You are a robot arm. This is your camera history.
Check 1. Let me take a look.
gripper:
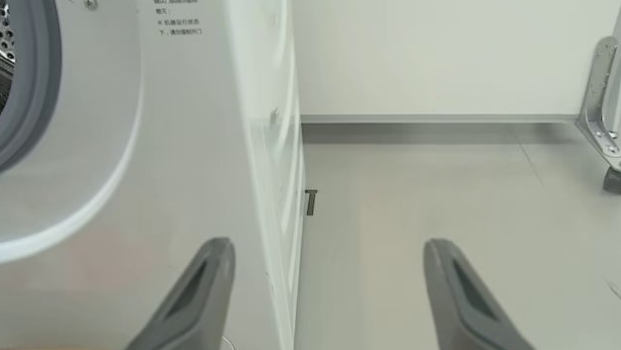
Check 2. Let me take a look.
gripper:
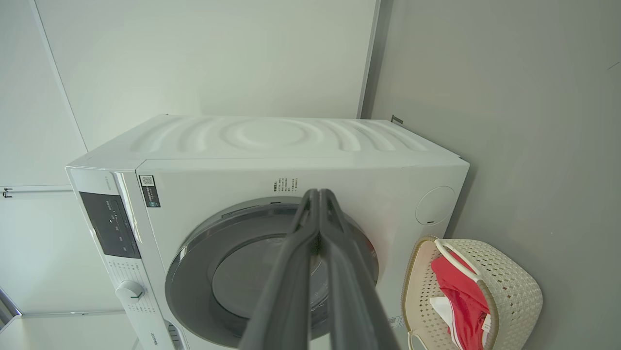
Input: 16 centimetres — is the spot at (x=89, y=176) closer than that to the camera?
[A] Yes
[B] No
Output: B
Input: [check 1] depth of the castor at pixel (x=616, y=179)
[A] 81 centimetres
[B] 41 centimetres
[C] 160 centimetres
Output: A
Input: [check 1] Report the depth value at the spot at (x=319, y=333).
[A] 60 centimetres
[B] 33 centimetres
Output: A
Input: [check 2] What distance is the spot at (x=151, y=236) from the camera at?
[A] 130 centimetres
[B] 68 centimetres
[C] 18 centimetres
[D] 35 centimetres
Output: D
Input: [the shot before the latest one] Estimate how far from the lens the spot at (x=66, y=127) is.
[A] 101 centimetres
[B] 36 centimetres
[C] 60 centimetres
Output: B
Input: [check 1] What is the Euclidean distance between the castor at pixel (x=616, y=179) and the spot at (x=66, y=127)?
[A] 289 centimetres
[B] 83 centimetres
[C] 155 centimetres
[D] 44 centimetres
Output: B
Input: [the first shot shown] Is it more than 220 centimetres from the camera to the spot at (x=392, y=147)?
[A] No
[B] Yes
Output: A
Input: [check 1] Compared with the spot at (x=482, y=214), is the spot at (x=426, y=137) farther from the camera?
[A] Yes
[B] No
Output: A
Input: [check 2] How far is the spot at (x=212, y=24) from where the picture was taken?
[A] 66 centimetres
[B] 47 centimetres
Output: A
